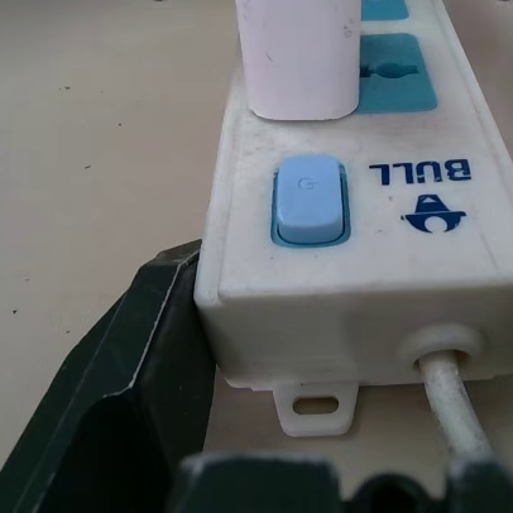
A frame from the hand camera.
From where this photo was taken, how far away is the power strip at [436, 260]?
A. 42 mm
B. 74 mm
B
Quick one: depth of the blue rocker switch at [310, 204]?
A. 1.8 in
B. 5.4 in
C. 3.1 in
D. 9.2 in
C
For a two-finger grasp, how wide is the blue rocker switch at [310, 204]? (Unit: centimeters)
1.0 cm
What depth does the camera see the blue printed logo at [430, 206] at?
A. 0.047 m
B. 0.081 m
B
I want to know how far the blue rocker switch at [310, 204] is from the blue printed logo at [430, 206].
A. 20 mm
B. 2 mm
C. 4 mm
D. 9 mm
A
